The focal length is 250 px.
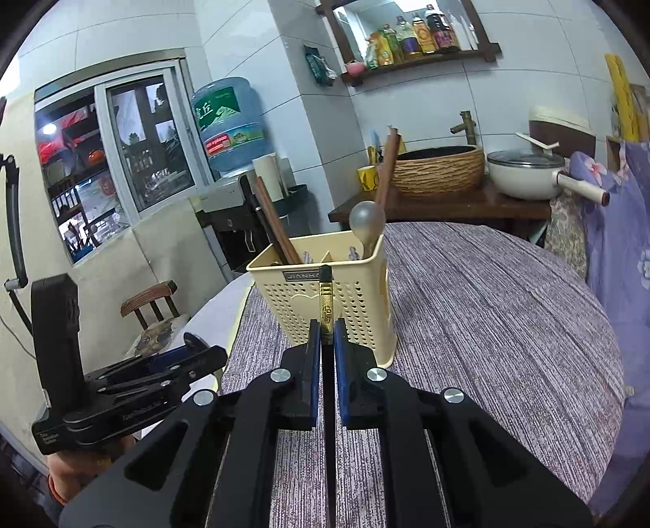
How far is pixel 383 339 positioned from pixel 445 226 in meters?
0.41

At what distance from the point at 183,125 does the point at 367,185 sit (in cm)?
92.1

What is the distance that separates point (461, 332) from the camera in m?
0.28

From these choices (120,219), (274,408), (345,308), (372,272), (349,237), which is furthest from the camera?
(120,219)

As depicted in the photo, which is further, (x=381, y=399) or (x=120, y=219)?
(x=120, y=219)

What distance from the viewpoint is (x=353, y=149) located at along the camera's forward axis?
108.8 centimetres

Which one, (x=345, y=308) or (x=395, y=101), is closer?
(x=345, y=308)

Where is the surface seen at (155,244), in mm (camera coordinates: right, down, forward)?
(-695, -74, 848)

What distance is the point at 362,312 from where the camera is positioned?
23.9 cm

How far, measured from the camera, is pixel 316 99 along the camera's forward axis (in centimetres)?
86.4

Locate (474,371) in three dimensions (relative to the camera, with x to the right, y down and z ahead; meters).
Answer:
(0.168, 0.124, 0.226)

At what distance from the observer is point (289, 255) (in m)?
0.31

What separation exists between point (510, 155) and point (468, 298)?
0.59 meters

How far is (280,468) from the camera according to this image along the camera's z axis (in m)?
0.19

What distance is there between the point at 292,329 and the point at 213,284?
92.0cm

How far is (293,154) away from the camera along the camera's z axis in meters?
0.95

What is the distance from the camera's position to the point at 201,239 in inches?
40.42

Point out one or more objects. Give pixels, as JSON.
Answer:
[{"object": "black chopstick", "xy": [326, 292]}]
